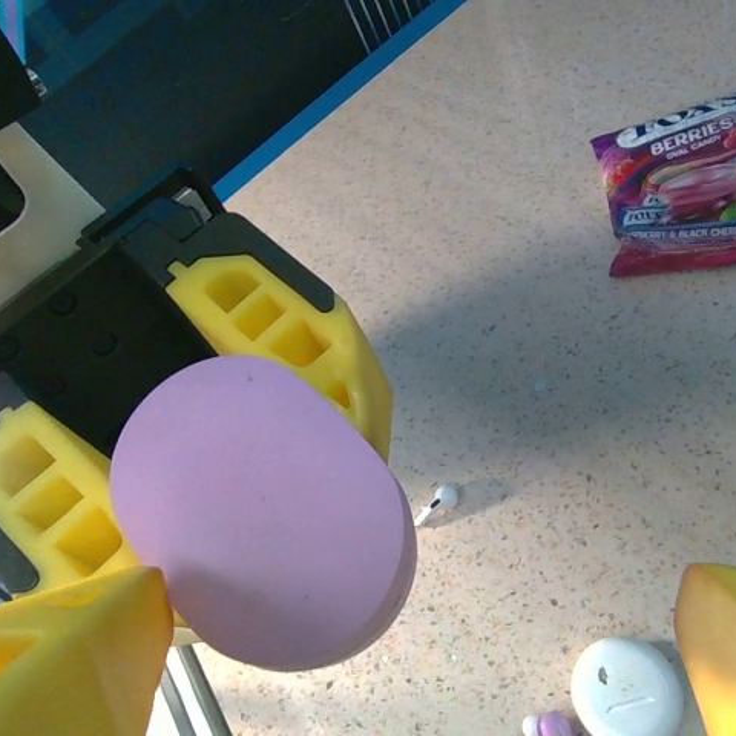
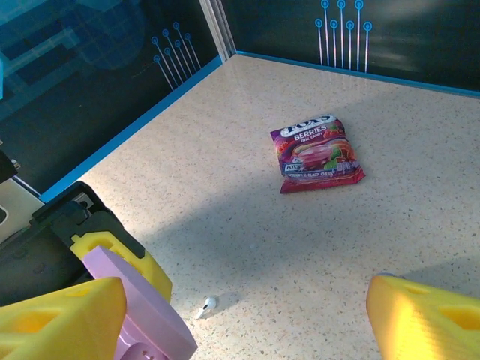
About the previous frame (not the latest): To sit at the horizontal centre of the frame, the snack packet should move left.
